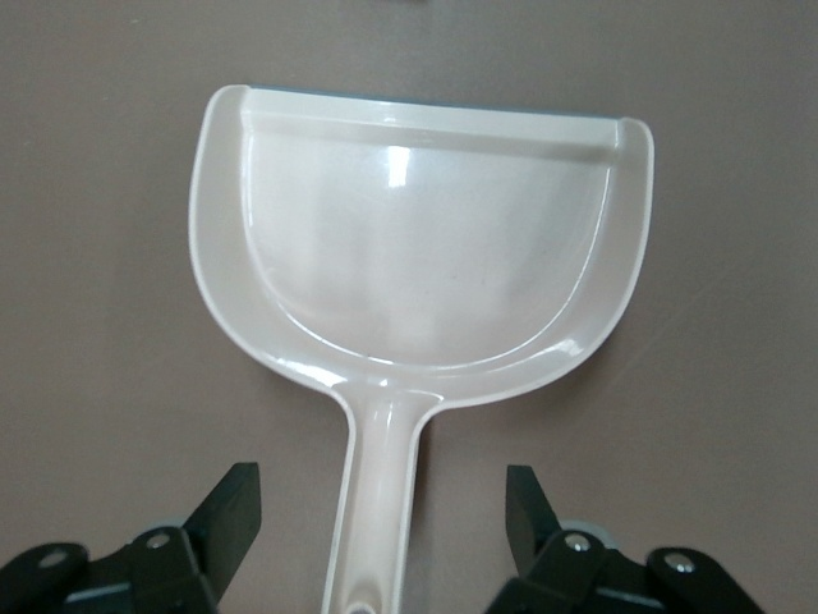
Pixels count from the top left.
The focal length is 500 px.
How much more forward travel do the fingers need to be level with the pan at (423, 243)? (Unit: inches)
Still 4.7 in.
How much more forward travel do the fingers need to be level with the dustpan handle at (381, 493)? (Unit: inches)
Still 1.9 in.
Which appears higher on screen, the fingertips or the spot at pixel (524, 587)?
The fingertips are higher in the picture.
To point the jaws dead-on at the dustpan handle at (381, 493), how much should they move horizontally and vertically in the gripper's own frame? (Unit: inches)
The gripper should go 0.1 in to the left and 0.8 in down.
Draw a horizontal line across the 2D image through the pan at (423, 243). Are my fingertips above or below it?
In the 2D image, the fingertips are below the pan at (423, 243).
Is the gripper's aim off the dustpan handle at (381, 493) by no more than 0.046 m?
yep
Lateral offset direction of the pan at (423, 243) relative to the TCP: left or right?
I'd say right.
